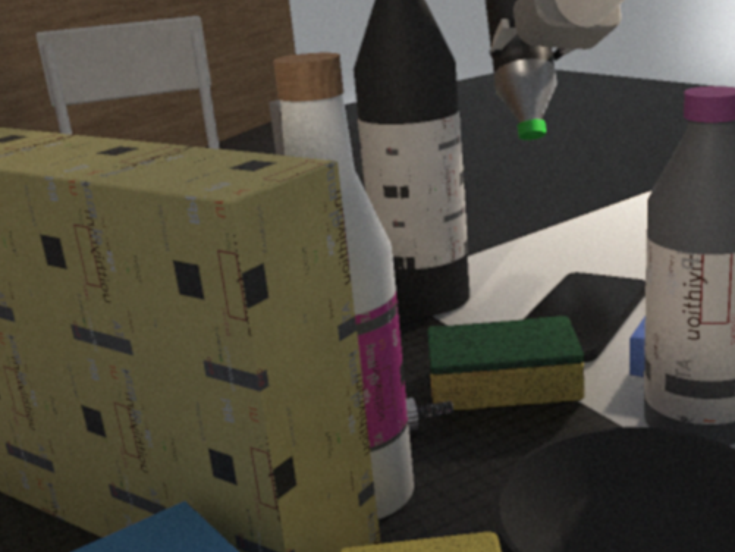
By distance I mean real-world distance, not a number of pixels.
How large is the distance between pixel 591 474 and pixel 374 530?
11.9 cm

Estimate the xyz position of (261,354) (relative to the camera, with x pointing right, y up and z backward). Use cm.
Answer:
(-4.1, -3.1, -36.7)

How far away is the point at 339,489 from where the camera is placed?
42.2 centimetres

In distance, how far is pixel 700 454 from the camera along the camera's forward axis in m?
0.470

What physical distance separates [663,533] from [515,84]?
64.6 cm

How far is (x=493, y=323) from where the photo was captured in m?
0.611

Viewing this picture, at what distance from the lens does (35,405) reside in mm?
482

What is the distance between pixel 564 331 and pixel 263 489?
10.51 inches

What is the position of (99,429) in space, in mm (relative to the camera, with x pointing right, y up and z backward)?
(-128, -73, -453)

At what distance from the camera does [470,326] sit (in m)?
0.611

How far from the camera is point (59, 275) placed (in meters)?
0.427

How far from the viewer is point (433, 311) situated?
713 mm

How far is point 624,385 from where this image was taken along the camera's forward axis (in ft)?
1.919

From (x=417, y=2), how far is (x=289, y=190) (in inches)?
13.19

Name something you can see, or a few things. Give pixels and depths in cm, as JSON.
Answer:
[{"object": "box", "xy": [134, 335], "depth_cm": 40.8}, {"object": "phone", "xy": [591, 307], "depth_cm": 68.4}, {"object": "sponge", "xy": [506, 363], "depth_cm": 55.8}, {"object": "plate", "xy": [647, 516], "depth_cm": 44.8}]
